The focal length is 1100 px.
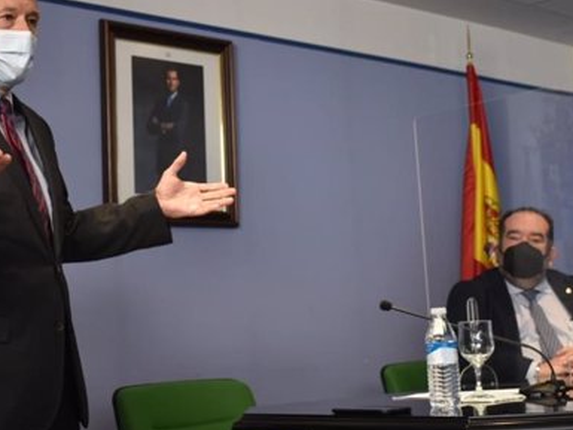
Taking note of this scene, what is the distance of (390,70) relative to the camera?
223 inches

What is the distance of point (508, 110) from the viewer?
5154 millimetres

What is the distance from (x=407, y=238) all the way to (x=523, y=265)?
1699 millimetres

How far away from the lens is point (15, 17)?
96.8 inches

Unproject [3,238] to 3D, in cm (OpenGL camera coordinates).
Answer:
(-56, -5, -215)

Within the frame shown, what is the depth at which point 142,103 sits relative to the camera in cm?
447

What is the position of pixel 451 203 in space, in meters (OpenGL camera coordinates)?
(0.87, 0.06, -5.85)

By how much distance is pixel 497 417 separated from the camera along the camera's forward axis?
2205mm

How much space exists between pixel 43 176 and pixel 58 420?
531mm

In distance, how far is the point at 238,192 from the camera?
15.9ft

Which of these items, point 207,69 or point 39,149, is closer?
point 39,149

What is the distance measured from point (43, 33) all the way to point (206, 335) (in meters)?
1.41

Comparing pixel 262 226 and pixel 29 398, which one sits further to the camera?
pixel 262 226

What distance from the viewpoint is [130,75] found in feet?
14.6

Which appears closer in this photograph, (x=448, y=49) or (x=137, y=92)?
(x=137, y=92)

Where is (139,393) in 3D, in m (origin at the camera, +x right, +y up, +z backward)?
(-0.50, -0.60, -3.73)

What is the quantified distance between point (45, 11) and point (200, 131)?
2.81 feet

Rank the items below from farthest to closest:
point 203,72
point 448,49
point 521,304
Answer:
point 448,49, point 203,72, point 521,304

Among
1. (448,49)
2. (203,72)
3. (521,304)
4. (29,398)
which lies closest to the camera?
(29,398)

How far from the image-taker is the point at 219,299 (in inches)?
184

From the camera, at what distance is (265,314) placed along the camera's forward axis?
15.9ft

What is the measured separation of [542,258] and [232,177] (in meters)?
1.42

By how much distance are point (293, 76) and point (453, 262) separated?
4.60 feet
